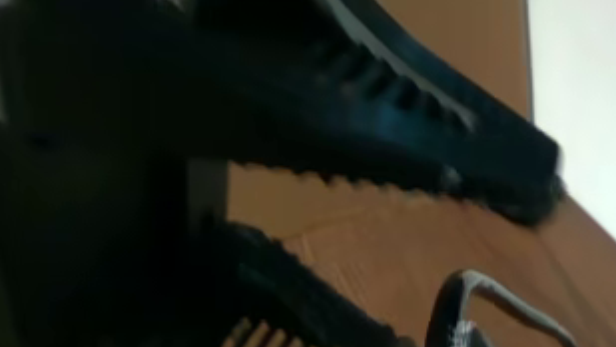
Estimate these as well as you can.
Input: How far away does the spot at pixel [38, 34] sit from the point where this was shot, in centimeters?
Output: 7.9cm
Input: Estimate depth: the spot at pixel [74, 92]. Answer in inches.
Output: 3.2in
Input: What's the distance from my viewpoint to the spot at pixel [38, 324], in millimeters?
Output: 118mm
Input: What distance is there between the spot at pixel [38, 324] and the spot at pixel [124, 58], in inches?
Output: 2.3in
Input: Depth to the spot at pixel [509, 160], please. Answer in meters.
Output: 0.091m
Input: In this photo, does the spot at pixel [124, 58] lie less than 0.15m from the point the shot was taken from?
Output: yes
